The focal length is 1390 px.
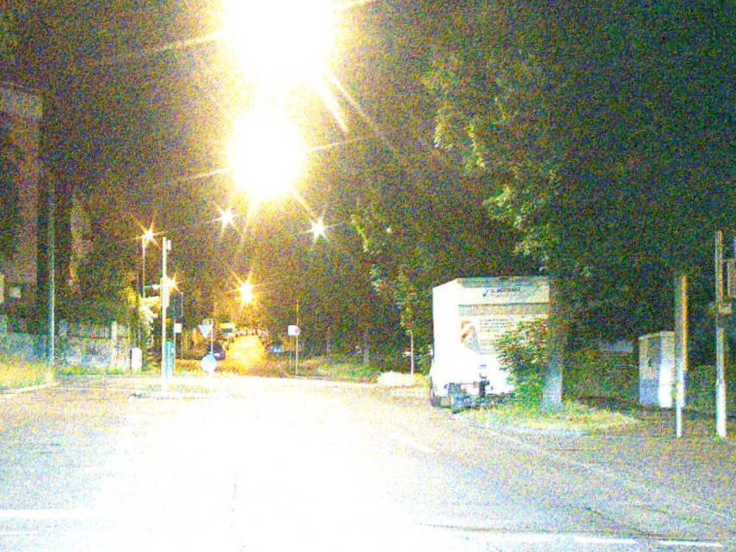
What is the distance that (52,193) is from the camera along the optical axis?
68198mm

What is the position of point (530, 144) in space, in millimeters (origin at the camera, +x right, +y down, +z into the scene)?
(3519, -2723, 30549)

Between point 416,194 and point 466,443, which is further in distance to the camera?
point 416,194

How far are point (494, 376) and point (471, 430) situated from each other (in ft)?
16.7

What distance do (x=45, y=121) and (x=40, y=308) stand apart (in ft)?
36.5

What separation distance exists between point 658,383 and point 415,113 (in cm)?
1355

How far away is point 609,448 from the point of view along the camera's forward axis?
2181 cm

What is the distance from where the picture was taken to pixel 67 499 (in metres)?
13.8

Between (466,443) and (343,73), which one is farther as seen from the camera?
(343,73)

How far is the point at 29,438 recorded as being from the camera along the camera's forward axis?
21.6 metres

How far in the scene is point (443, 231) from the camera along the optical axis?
42.9 m

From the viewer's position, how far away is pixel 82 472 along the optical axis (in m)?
16.3

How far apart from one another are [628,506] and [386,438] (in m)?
10.1

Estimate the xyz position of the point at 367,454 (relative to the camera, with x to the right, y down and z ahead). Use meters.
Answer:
(-0.01, 2.45, 20.01)

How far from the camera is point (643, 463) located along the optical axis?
18.9 m

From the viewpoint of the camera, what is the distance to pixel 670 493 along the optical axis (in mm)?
15327

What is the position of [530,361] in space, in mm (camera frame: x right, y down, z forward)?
(3433, 1736, 29525)

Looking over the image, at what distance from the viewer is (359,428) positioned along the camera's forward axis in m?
26.8

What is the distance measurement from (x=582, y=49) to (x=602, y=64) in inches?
18.7

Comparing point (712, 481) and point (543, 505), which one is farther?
point (712, 481)

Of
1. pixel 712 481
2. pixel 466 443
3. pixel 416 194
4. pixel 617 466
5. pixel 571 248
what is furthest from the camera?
pixel 416 194

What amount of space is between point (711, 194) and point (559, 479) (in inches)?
453

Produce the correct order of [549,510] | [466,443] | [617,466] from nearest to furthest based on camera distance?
[549,510], [617,466], [466,443]
